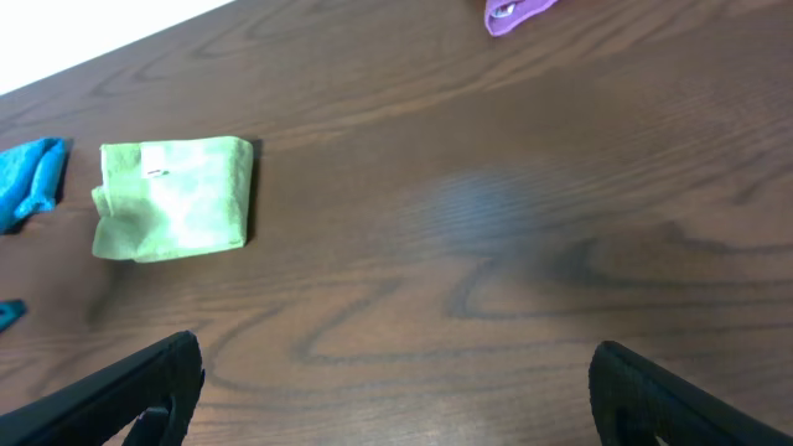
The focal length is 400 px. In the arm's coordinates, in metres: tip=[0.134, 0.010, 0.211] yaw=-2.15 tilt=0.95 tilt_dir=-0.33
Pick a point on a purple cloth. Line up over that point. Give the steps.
Purple cloth: at (508, 20)
Spot straight below the gripper: (495, 409)
Error right in the image: about 0.057 m
Error up in the image: about 0.378 m
Image right, in the arm's axes = (cos(yaw), sin(yaw)) = (cos(-2.15), sin(-2.15)) = (-0.547, -0.837)
Image up, in the arm's axes = (-sin(yaw), cos(yaw)) = (0.837, -0.547)
Move = error right * image right + error up * image up = 0.057 * (-0.547, -0.837) + 0.378 * (0.837, -0.547) = (0.285, -0.254) m
Goal = tip + move = (0.134, 0.010) + (0.285, -0.254) = (0.419, -0.244) m
Distance to move = sqrt(0.285^2 + (-0.254)^2) = 0.382 m
Lined up to begin with (within 0.02 m)? 0.382 >= 0.02, so no
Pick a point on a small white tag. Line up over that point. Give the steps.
Small white tag: at (153, 153)
Spot straight below the gripper: (495, 409)
Error right in the image: about -0.328 m
Error up in the image: about 0.251 m
Image right, in the arm's axes = (cos(yaw), sin(yaw)) = (cos(-2.15), sin(-2.15)) = (-0.547, -0.837)
Image up, in the arm's axes = (-sin(yaw), cos(yaw)) = (0.837, -0.547)
Move = error right * image right + error up * image up = -0.328 * (-0.547, -0.837) + 0.251 * (0.837, -0.547) = (0.390, 0.137) m
Goal = tip + move = (0.134, 0.010) + (0.390, 0.137) = (0.524, 0.147) m
Distance to move = sqrt(0.390^2 + 0.137^2) = 0.413 m
Lined up to begin with (within 0.02 m)? 0.413 >= 0.02, so no
